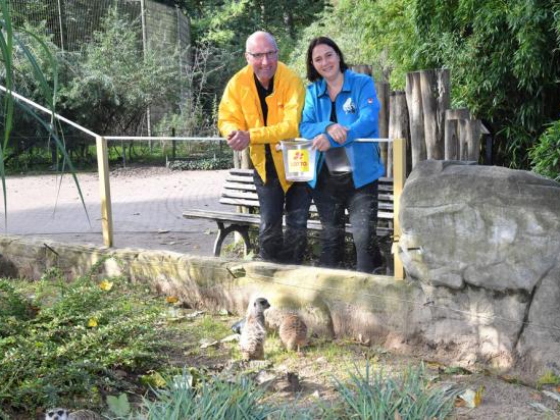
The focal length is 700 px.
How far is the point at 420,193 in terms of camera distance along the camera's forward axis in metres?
3.40

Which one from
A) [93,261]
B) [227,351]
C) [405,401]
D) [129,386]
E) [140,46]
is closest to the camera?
[405,401]

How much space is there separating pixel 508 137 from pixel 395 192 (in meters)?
3.40

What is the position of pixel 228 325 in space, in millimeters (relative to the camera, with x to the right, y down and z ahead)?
(-301, 683, 4116)

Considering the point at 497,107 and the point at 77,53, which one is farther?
the point at 77,53

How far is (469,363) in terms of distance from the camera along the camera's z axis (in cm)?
342

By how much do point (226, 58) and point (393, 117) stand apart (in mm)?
17698

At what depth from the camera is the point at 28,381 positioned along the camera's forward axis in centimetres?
280

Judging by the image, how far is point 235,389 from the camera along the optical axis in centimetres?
244

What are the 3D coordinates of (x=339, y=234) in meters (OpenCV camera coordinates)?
(0.35, 0.15, 4.08)

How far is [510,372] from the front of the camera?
3295mm

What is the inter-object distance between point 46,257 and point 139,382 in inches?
85.6

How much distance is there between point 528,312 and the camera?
10.6 ft

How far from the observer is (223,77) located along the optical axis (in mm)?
21185

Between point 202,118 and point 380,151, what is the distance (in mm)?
13395

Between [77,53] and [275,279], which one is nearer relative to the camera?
[275,279]

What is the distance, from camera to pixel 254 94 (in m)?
4.34

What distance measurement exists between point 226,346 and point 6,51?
2522 millimetres

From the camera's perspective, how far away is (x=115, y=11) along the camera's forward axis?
51.6 feet

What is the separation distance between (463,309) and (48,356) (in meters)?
1.95

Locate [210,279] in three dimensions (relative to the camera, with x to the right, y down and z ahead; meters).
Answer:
(-0.43, 0.44, 4.35)

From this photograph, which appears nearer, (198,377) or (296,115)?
(198,377)

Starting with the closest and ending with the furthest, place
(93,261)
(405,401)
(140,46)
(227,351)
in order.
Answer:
(405,401), (227,351), (93,261), (140,46)
